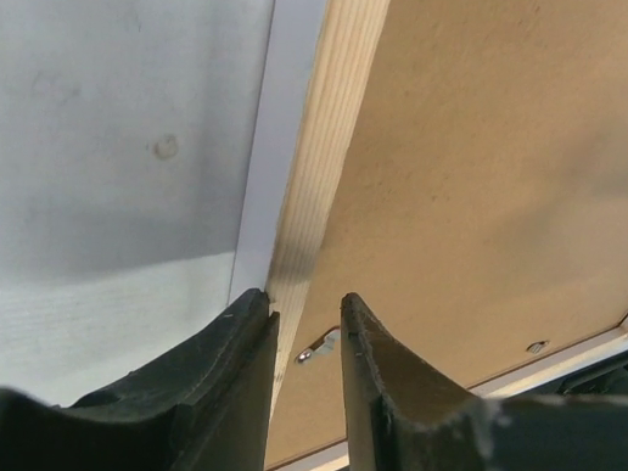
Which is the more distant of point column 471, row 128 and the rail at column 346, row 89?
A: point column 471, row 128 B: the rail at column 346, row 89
A

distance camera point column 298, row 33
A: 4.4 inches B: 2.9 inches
A

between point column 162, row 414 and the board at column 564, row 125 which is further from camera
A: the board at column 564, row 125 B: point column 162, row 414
A

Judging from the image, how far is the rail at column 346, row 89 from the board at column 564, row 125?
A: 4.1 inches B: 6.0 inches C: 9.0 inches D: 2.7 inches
A

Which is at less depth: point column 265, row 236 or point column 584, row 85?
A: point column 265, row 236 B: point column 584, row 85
A

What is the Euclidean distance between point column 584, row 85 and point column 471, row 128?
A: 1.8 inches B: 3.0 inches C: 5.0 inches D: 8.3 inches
A

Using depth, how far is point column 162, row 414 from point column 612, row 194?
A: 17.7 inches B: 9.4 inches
B

